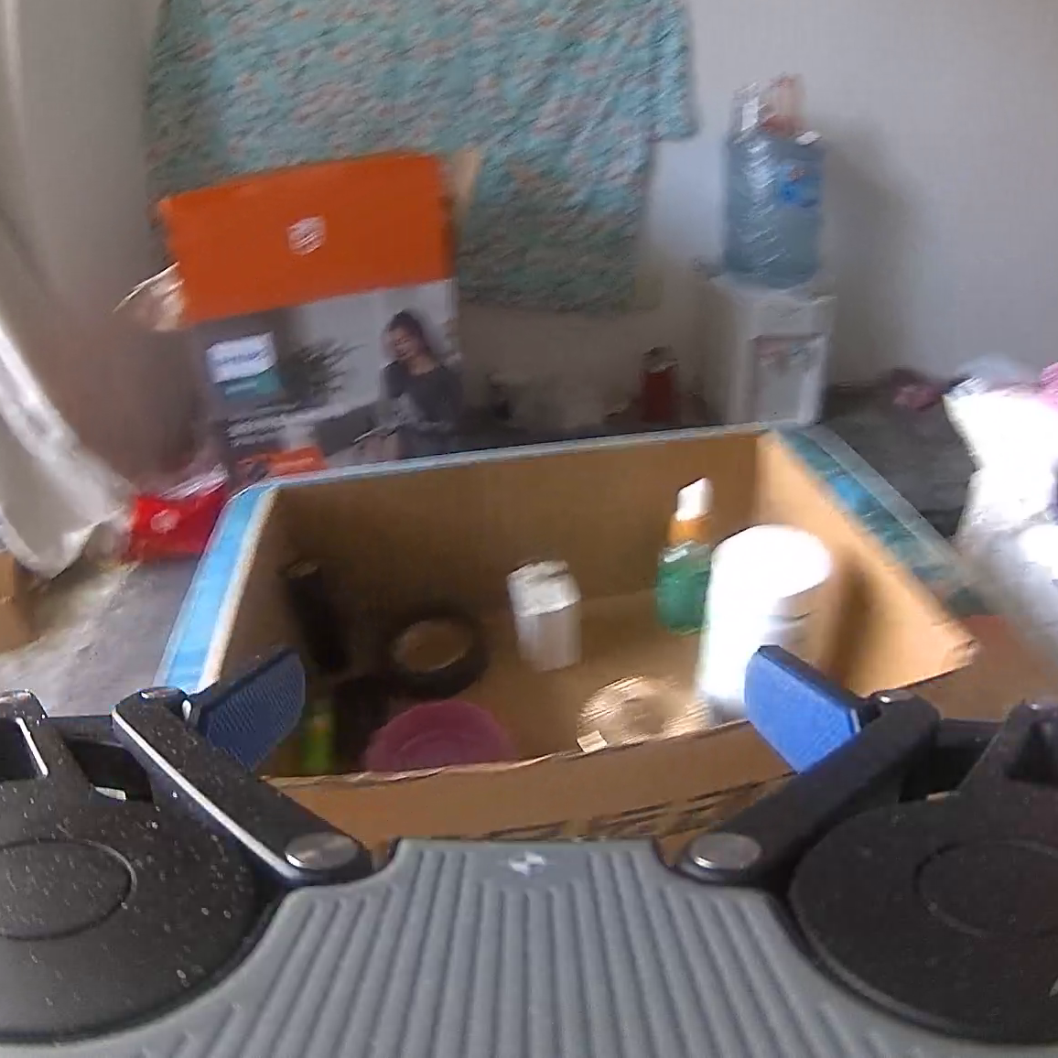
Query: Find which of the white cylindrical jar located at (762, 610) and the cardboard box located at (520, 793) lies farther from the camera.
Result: the white cylindrical jar
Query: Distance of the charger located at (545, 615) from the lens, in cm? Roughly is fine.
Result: ~39 centimeters
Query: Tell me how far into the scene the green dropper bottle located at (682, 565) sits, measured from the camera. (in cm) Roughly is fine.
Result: ~40 centimeters
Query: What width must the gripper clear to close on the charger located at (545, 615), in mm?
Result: ~40 millimeters
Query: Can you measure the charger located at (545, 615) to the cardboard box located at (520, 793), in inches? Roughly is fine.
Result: ~7 inches
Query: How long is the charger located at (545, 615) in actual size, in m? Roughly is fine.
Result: ~0.07 meters
